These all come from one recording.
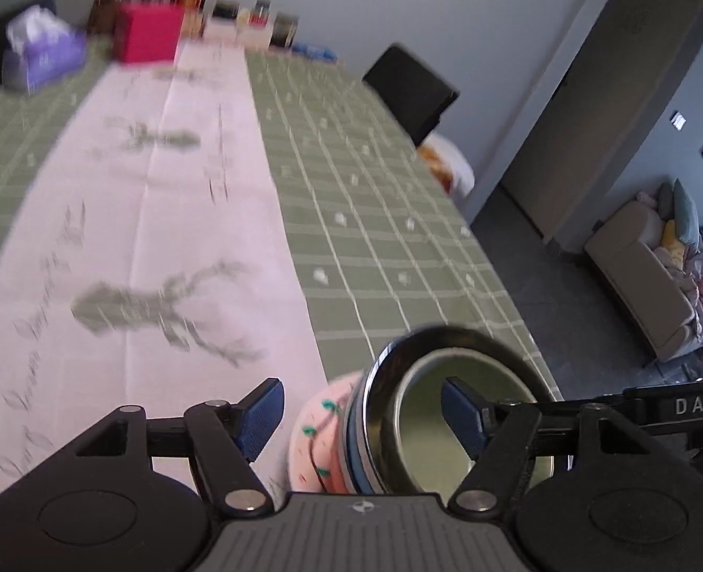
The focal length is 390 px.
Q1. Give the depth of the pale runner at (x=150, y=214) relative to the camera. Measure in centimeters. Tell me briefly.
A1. Somewhere near 36 centimeters.

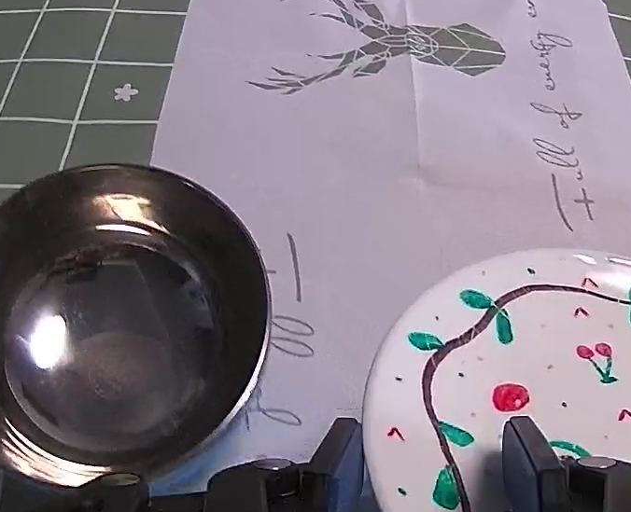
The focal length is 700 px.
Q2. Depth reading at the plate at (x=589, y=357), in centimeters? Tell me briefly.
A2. Depth: 18 centimeters.

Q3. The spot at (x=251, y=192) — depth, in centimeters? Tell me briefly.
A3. Estimated at 35 centimeters.

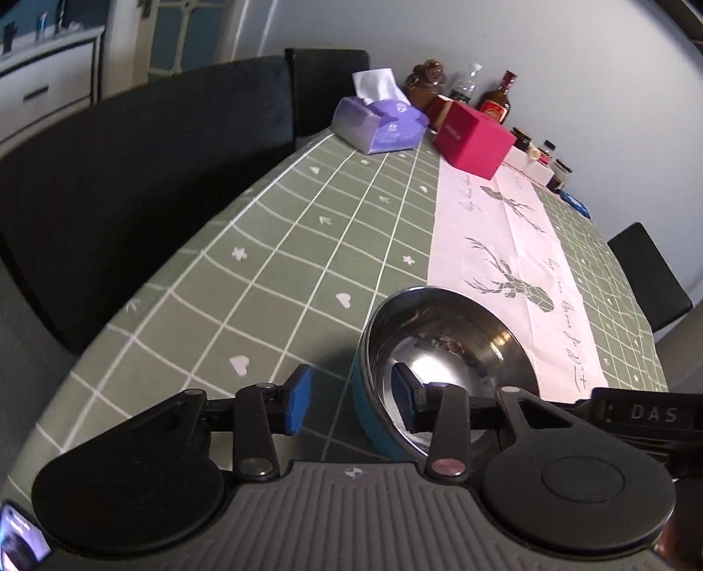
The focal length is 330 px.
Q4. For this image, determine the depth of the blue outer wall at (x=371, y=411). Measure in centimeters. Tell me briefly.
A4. That's 16 centimeters.

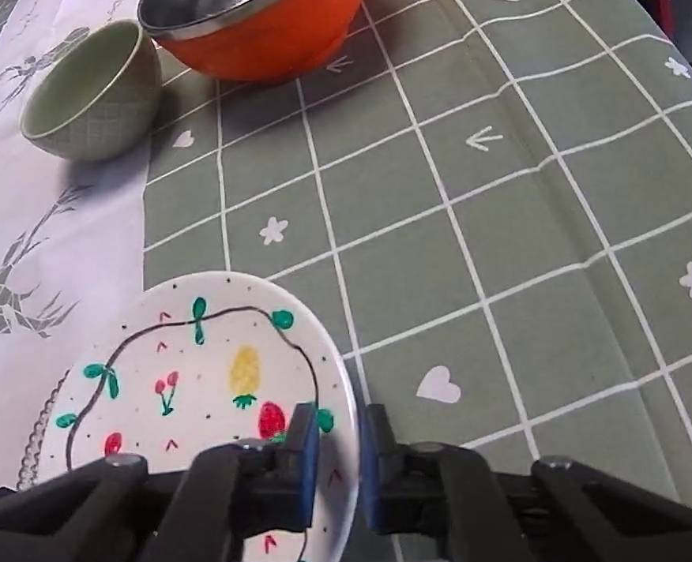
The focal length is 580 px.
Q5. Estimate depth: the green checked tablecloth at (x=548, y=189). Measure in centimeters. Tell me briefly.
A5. About 22 centimeters.

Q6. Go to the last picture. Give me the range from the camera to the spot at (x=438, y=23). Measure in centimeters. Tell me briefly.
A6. Around 29 centimeters.

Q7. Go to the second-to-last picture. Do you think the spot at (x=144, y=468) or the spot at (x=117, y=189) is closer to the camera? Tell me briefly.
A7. The spot at (x=144, y=468) is closer.

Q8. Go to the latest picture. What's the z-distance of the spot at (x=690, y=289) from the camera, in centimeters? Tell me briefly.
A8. That's 18 centimeters.

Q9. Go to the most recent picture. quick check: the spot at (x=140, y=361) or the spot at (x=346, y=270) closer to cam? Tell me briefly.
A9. The spot at (x=140, y=361), it seems.

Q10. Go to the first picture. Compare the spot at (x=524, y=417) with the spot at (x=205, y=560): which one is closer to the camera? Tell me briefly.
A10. The spot at (x=205, y=560) is closer to the camera.

